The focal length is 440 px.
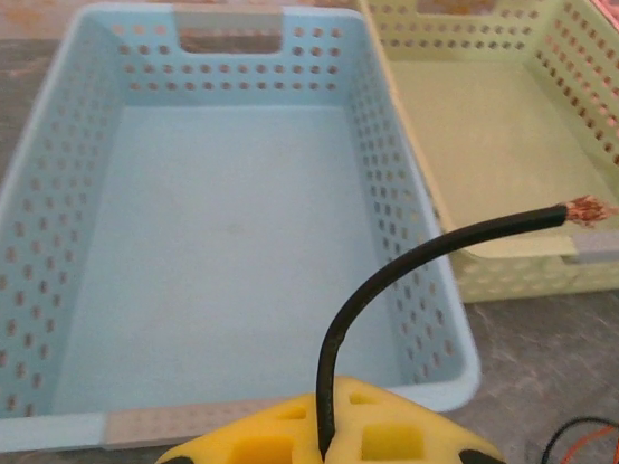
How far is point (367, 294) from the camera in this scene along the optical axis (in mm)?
66

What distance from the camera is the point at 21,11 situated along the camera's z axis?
0.409 metres

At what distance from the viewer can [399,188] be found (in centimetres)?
25.7

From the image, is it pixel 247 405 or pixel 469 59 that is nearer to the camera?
pixel 247 405

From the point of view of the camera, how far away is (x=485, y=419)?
0.244m

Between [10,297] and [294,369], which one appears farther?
[294,369]

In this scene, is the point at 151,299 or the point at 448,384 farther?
the point at 151,299

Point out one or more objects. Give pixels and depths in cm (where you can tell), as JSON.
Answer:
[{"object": "blue basket", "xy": [37, 228], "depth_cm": 23.3}, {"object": "green basket", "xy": [473, 117], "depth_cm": 39.3}, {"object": "black cable", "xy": [417, 256]}]

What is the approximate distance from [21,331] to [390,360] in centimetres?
19.4

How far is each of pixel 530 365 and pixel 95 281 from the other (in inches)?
10.83

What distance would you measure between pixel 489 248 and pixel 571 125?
0.851ft

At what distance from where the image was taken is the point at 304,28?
337 mm

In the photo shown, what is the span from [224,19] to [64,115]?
134 mm

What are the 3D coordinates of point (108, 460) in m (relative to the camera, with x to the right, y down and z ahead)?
(-0.102, 0.116, 0.222)

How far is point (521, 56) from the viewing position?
444 millimetres

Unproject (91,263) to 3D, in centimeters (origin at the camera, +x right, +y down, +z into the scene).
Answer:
(-14.0, 2.0, 28.4)

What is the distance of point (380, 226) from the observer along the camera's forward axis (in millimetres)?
295

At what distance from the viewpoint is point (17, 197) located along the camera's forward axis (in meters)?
0.217
